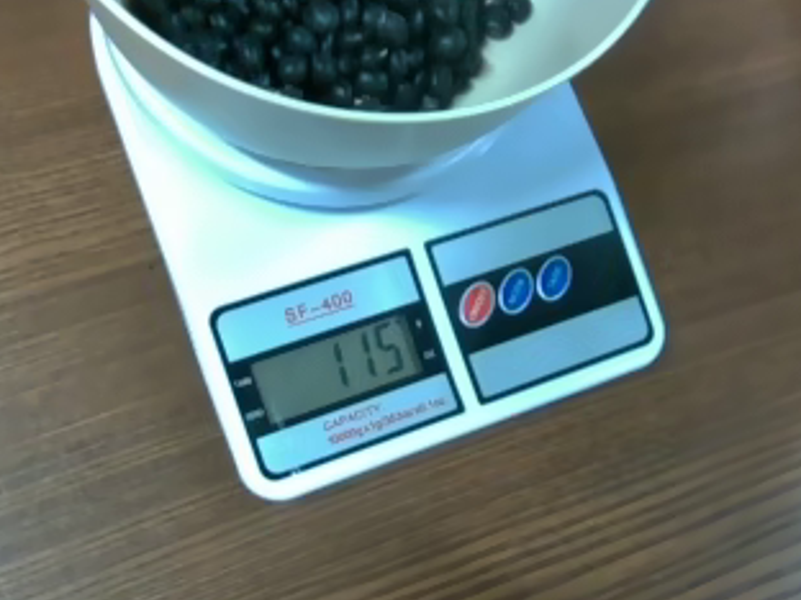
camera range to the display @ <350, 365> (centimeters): 26.2
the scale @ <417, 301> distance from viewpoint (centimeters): 26.8
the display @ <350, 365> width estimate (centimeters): 2.0
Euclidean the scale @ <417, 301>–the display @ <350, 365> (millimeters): 30
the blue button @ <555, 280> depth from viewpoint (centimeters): 27.7
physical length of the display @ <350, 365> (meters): 0.050
